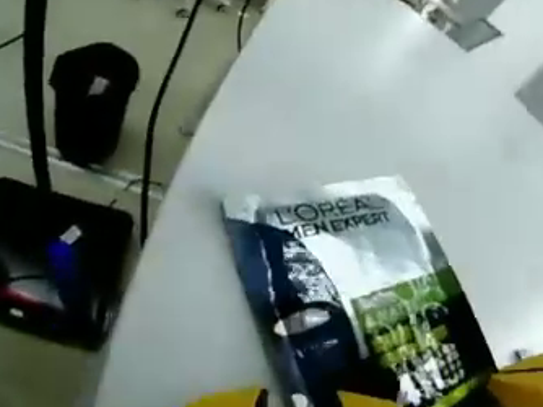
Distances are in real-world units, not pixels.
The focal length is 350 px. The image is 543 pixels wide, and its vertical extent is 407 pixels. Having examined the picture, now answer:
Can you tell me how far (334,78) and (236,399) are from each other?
266 mm

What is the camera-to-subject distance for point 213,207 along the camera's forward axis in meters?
0.16

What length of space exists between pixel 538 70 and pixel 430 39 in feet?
8.85

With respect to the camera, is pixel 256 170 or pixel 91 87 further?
pixel 91 87

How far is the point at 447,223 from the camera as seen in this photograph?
0.24 m

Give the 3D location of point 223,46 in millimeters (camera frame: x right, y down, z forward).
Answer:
(-265, -838, 1696)

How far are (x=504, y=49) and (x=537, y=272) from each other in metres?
2.80

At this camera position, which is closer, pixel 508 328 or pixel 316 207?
pixel 316 207

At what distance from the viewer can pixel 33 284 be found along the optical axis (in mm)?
648

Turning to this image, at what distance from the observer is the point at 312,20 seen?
14.45 inches

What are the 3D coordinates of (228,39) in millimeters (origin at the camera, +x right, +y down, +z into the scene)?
(-249, -908, 1754)

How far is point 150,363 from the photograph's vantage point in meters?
0.11

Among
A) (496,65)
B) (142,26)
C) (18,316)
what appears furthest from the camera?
(496,65)

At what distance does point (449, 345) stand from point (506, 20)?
2950 millimetres

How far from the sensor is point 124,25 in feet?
4.86

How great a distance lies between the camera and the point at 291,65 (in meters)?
0.27

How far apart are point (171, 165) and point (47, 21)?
1.15 metres

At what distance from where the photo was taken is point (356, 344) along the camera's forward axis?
138 millimetres

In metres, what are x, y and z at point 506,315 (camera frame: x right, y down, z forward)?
(0.180, 0.082, 0.210)

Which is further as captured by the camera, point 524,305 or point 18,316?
point 18,316

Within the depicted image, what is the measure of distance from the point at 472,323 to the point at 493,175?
0.886 ft

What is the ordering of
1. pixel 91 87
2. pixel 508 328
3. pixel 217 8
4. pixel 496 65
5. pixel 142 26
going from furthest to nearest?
1. pixel 496 65
2. pixel 217 8
3. pixel 142 26
4. pixel 91 87
5. pixel 508 328

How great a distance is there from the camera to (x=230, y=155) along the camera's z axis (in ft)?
0.60
